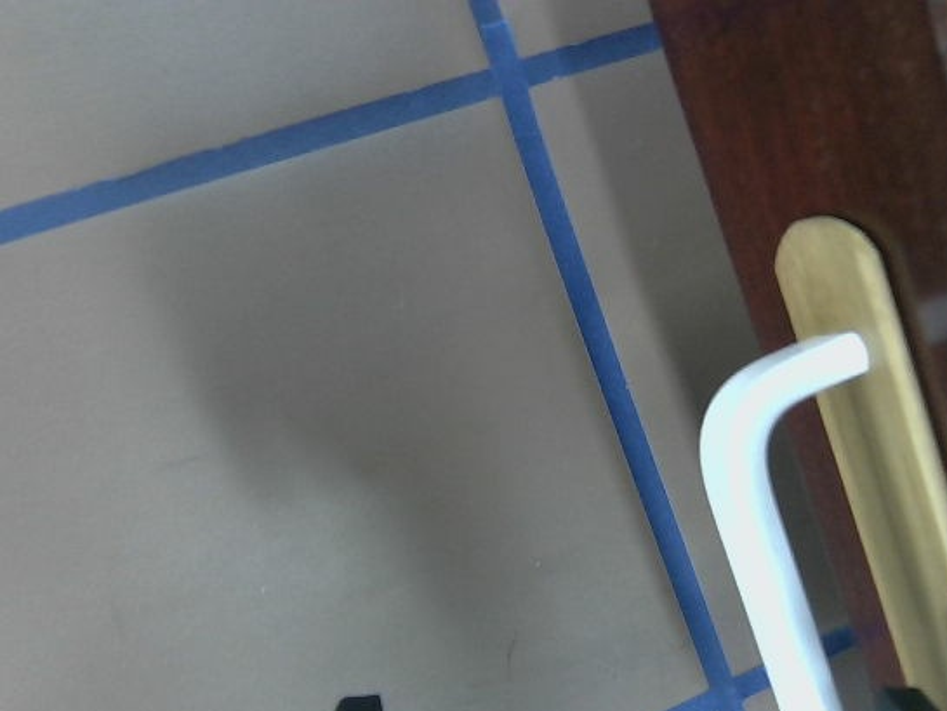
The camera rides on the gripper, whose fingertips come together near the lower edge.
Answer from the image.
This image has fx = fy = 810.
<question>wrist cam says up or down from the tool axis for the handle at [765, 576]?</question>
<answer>up</answer>
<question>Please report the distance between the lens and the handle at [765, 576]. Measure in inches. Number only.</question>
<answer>5.4</answer>
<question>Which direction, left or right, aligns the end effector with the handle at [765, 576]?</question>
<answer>right</answer>
